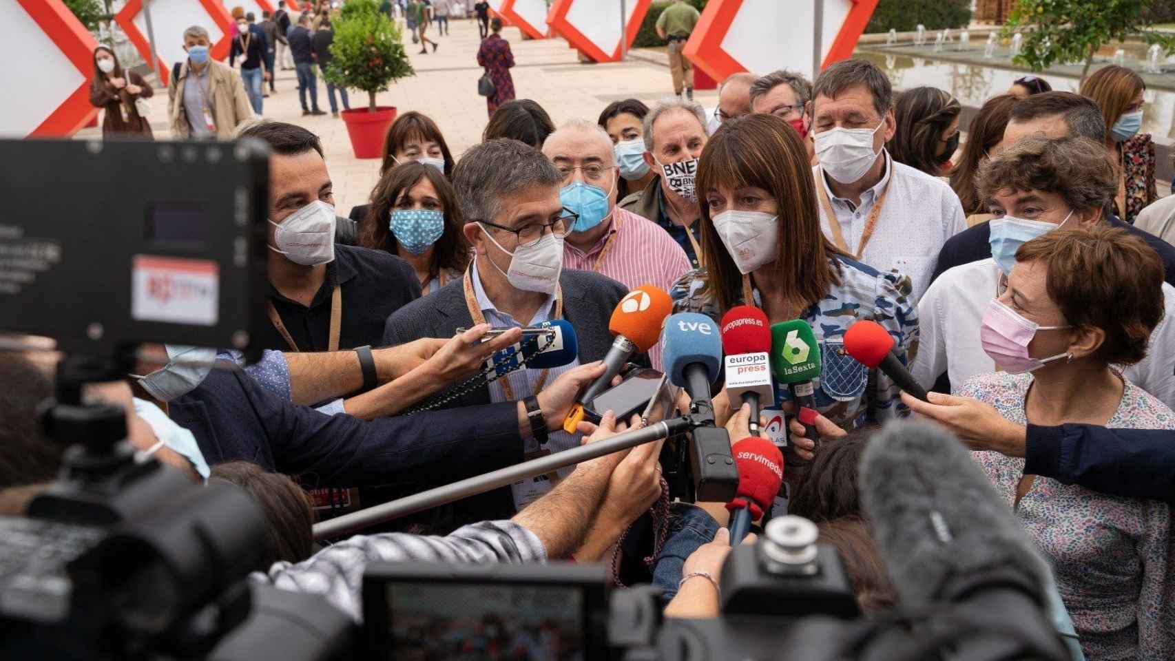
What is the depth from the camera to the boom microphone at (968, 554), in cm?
89.1
